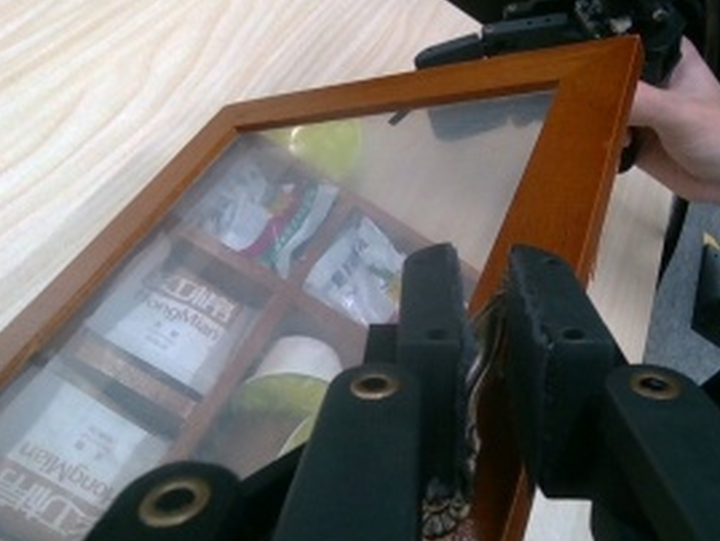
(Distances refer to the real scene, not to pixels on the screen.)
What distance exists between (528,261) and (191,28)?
0.349 m

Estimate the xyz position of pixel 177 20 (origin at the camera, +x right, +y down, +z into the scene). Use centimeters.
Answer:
(-11.6, -16.1, 38.4)

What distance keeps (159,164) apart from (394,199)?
0.179 metres

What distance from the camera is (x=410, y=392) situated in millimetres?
71

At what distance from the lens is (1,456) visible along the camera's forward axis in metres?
0.207

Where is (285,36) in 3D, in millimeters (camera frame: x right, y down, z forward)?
(-51, -164, 410)

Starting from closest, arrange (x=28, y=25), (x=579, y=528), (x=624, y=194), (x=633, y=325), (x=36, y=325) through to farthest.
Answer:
(x=36, y=325) → (x=579, y=528) → (x=28, y=25) → (x=633, y=325) → (x=624, y=194)

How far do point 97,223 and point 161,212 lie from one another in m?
0.060

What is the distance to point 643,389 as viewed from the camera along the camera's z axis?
6.9 centimetres

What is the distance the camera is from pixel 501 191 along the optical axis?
0.177m

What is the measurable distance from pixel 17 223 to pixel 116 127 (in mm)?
75

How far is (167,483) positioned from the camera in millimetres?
63

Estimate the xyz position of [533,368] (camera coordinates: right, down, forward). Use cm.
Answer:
(2.5, 1.4, 8.0)

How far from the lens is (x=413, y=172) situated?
0.209 meters

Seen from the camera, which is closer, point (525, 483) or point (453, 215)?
point (525, 483)

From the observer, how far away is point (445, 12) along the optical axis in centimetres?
48.7

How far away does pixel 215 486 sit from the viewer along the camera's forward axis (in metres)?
0.063

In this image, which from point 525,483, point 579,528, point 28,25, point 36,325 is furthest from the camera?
point 28,25

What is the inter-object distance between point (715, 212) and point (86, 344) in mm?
1847

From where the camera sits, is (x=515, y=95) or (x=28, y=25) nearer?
(x=515, y=95)

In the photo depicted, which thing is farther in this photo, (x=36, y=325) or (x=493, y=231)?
(x=36, y=325)

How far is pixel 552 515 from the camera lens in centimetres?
31.0

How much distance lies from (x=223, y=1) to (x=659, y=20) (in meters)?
0.282
